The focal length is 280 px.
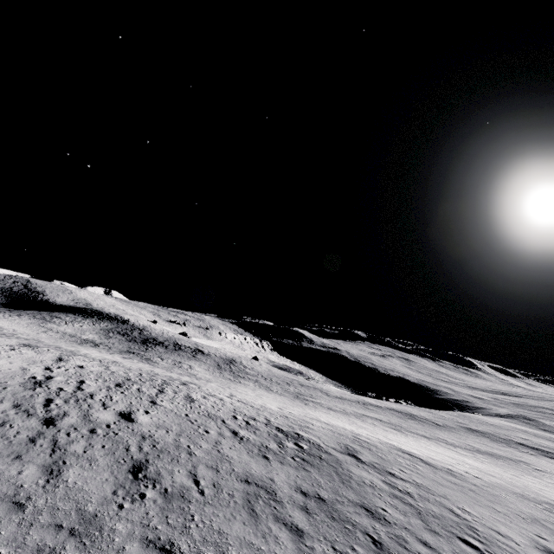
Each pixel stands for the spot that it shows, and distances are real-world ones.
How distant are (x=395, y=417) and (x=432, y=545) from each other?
131 ft

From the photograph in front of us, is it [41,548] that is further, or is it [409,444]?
[409,444]

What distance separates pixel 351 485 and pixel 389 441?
47.1 ft

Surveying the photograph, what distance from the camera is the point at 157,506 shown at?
8266mm

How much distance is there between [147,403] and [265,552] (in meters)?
11.3

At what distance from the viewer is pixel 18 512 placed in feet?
23.1

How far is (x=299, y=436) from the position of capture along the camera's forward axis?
55.5 ft

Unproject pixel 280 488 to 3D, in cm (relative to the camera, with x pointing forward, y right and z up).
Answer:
(1055, 12, -806)

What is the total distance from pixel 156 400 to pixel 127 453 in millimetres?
6801

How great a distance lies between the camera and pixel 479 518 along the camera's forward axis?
1166 cm

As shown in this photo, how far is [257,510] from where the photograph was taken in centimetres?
906

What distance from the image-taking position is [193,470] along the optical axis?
1047cm

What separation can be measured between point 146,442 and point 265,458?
5.24 meters

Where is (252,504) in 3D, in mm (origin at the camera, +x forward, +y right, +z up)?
(9305, -829, -7633)

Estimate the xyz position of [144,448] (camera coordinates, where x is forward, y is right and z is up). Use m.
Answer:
(11.20, -5.34, -6.95)

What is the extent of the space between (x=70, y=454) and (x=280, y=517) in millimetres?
7571

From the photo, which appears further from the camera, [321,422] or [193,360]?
[193,360]

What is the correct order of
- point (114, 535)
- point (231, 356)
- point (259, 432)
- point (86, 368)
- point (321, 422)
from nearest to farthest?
point (114, 535) < point (259, 432) < point (86, 368) < point (321, 422) < point (231, 356)

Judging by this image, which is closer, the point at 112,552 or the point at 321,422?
the point at 112,552

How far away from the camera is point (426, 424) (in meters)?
43.8

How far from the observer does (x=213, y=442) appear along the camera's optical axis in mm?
13078

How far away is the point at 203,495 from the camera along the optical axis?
30.2 feet

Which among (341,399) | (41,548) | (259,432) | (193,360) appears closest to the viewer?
(41,548)
